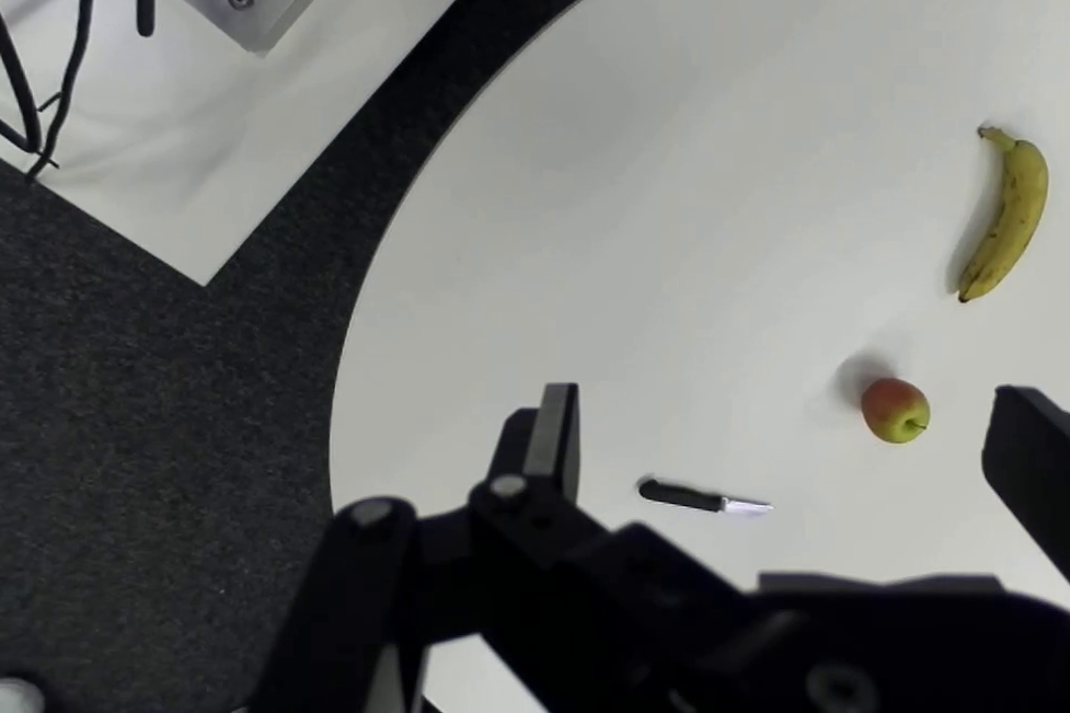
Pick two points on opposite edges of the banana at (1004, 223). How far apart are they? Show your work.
True size ~ 14.9 cm
Edge pixels: (996, 286), (1015, 140)
Size in pixels = sqrt((1015 - 996)**2 + (286 - 140)**2) = 147 px
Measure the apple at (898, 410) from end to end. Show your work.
True size ~ 6.8 cm
Edge pixels: (862, 410), (929, 410)
Size in pixels = 929 - 862 = 67 px
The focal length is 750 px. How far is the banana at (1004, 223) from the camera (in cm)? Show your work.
Depth = focal length * true size / size in pixels = 750 * 14.9 / 147 = 76.0 cm
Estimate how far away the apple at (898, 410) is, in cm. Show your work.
Depth = focal length * true size / size in pixels = 750 * 6.8 / 67 = 76.1 cm
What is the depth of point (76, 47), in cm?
49.3
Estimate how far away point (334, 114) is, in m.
0.568
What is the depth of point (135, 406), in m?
1.390
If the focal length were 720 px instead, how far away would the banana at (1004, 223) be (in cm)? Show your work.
Depth = focal length * true size / size in pixels = 720 * 14.9 / 147 = 73.0 cm
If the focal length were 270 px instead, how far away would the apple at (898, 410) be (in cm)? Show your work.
Depth = focal length * true size / size in pixels = 270 * 6.8 / 67 = 27.4 cm
